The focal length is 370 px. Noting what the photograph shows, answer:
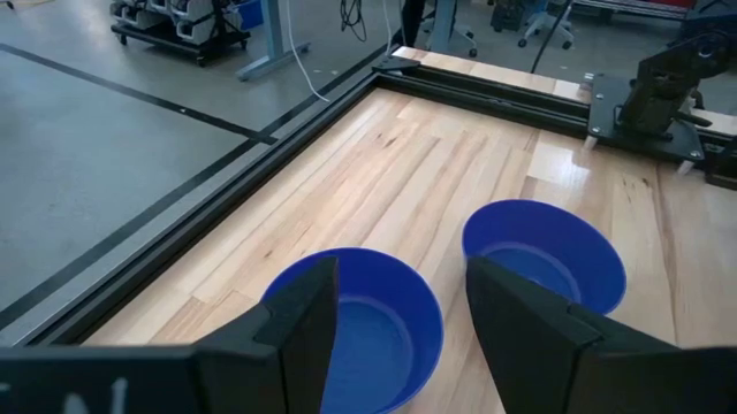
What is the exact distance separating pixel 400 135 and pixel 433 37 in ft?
5.99

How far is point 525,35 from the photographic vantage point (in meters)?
2.92

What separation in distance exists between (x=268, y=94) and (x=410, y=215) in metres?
2.25

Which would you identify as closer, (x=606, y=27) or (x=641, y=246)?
(x=641, y=246)

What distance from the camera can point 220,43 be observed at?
2672mm

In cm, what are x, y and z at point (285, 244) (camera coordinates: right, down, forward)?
(-7.9, 3.1, 34.1)

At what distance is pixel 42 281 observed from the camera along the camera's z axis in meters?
1.30

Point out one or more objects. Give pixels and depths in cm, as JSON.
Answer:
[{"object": "blue bowl", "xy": [369, 311], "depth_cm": 29.0}]

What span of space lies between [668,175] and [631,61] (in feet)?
10.15

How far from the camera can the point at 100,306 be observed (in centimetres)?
27.0

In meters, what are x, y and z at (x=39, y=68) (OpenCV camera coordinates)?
(-2.260, -0.972, 2.514)

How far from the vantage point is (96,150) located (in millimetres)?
1883

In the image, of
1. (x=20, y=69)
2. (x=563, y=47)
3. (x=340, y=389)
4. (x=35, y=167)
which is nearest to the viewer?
(x=340, y=389)

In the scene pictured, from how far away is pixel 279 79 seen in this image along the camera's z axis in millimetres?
2532

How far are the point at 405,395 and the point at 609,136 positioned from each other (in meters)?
0.41

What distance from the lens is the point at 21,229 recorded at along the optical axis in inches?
58.27

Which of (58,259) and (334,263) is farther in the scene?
(58,259)

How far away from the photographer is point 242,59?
2.75 meters
